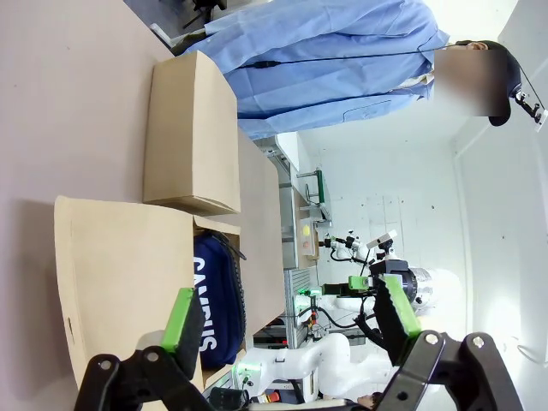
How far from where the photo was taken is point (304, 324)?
2.256 m

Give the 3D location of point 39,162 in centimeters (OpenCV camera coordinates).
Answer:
(-24.1, -4.9, 25.3)

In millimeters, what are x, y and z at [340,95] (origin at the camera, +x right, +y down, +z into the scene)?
(177, -306, 779)

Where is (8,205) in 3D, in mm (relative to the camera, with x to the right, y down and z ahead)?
(-247, -5, 213)

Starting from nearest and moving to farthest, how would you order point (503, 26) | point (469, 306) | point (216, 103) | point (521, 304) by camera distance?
point (216, 103) → point (503, 26) → point (521, 304) → point (469, 306)

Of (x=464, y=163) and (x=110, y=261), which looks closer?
(x=110, y=261)

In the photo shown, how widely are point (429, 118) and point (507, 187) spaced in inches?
43.92

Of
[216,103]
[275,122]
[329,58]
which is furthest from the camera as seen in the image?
[275,122]

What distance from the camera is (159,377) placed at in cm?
8.1

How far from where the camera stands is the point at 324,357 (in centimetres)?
94.2

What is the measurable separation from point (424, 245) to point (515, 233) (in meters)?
1.166

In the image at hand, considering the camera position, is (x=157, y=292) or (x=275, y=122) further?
(x=275, y=122)

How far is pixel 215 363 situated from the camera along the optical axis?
45.0 centimetres

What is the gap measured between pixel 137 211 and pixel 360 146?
3597 millimetres

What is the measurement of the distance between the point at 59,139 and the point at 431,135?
372.7 cm

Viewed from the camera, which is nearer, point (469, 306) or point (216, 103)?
point (216, 103)

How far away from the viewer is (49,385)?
8.69 inches

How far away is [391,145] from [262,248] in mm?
3063

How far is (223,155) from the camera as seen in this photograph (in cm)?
51.6

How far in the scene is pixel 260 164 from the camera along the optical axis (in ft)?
3.434

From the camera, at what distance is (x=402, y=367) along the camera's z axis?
76 millimetres

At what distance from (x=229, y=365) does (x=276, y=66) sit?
695 millimetres

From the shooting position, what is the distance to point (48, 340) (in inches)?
9.35
